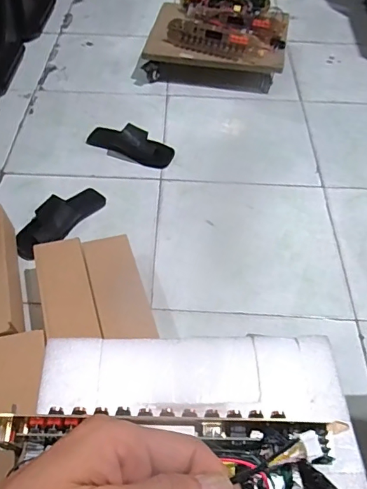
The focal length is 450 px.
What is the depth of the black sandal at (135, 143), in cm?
116.4
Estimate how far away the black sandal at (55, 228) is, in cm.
99.9
